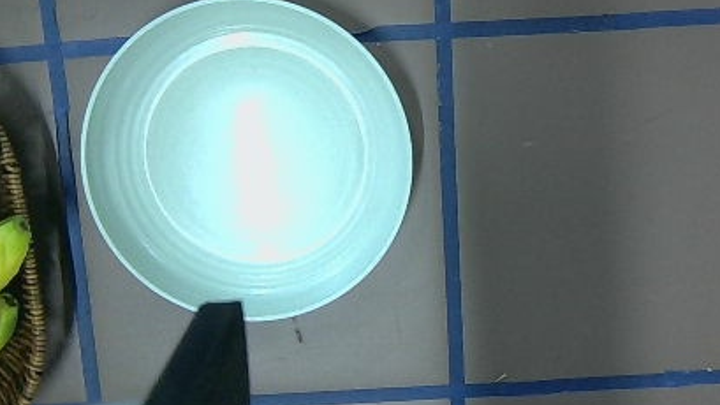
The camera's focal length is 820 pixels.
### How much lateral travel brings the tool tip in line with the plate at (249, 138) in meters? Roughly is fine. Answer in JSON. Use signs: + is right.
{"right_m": -0.13}

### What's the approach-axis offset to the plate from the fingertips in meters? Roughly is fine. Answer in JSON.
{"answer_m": 0.34}

